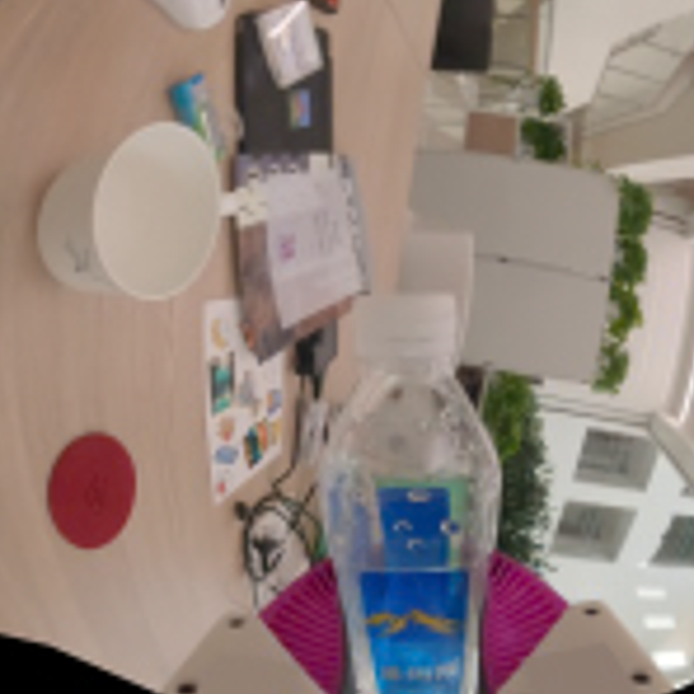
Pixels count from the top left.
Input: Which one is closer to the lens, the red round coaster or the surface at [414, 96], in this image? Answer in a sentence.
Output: The red round coaster is the nearer one.
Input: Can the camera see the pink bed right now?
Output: no
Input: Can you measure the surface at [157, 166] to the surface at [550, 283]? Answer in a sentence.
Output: I'd say 2.835 m.
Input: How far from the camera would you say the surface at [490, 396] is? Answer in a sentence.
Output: The camera is 2.951 m from the surface at [490, 396].
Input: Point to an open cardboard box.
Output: The camera can't see the open cardboard box from here.
